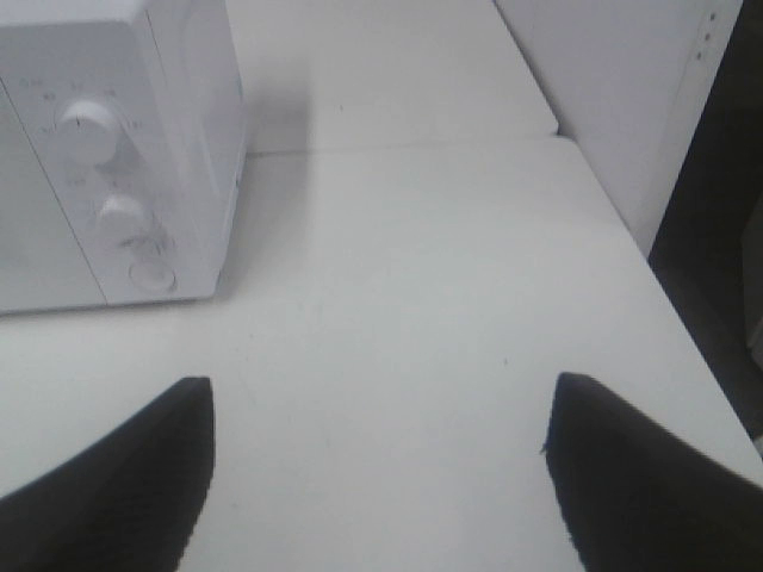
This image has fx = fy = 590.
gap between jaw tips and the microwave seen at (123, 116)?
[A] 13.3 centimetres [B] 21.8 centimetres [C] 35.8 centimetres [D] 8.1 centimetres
C
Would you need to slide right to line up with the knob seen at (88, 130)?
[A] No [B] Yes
A
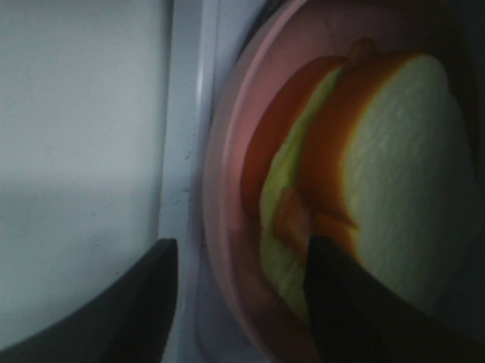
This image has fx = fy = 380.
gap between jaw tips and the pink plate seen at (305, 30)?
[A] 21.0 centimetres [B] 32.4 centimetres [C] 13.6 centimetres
C
